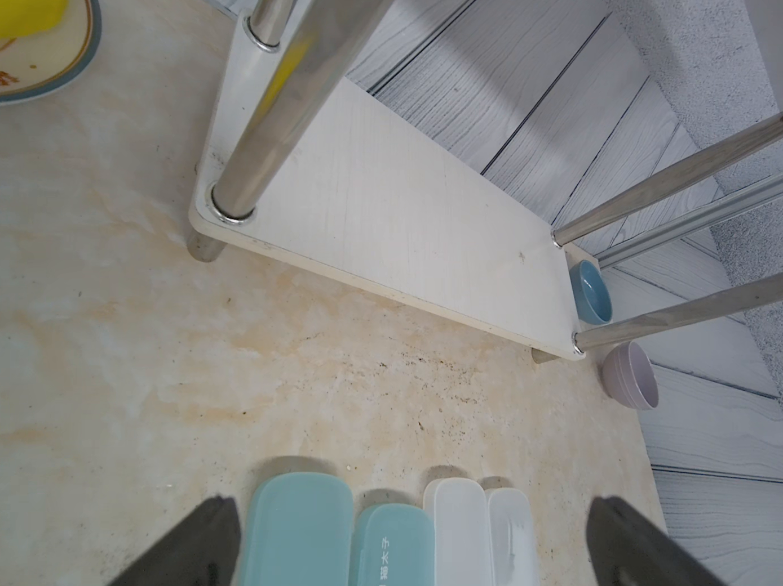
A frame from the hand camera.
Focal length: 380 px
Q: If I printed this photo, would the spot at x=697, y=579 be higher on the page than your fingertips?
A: No.
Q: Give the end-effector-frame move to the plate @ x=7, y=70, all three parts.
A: It's 0.241 m to the left, 0.098 m up and 0.203 m forward.
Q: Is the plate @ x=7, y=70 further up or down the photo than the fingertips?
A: The plate @ x=7, y=70 is further up in the photo.
